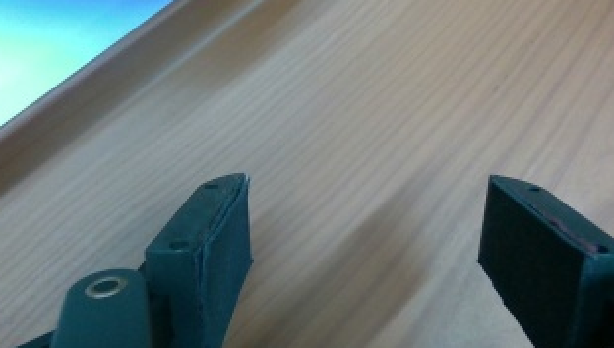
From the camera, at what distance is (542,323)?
7.9 cm

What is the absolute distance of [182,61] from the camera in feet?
0.575

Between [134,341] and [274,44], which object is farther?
[274,44]

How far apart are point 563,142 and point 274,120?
129 mm

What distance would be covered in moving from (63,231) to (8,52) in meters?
0.073

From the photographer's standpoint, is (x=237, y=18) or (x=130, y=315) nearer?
(x=130, y=315)

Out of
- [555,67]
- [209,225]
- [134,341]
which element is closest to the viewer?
[134,341]

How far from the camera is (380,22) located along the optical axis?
7.89 inches

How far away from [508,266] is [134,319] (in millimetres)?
74

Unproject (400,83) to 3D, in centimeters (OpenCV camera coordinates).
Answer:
(4.2, -4.0, 18.9)

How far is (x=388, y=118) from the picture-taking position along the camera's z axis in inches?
7.13

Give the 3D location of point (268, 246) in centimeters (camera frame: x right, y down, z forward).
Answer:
(-1.3, 2.6, 15.0)

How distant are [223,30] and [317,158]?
70mm

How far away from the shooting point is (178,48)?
17.4 cm

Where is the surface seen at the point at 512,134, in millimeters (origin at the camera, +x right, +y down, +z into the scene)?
(91, -17, 186)

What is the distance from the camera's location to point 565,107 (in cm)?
19.4

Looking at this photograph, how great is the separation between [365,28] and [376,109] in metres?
0.043

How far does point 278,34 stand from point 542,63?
12.7 centimetres

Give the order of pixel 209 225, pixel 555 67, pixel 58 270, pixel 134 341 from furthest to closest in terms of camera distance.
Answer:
pixel 555 67 → pixel 58 270 → pixel 209 225 → pixel 134 341

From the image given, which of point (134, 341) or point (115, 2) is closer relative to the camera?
point (134, 341)

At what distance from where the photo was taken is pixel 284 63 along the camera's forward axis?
0.600ft

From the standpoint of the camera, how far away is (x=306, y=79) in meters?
0.182

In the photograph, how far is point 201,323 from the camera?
0.073 m
